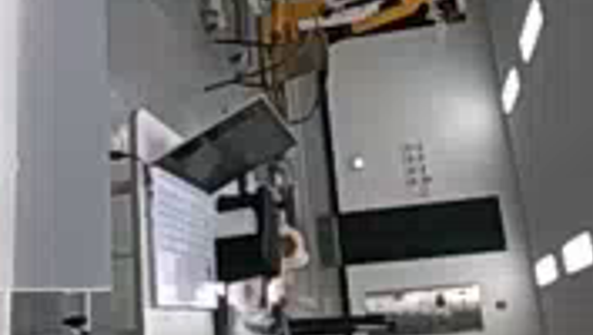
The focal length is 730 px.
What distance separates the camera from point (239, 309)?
5.587ft

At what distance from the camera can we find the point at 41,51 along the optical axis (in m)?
0.613

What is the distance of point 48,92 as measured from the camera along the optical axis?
60.4cm

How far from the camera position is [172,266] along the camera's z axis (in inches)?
50.70

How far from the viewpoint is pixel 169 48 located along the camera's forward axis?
3721 mm

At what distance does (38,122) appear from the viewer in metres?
0.602

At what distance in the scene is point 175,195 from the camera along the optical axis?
1.349 m

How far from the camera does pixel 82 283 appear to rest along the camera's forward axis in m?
0.564

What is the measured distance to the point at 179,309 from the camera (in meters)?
1.322
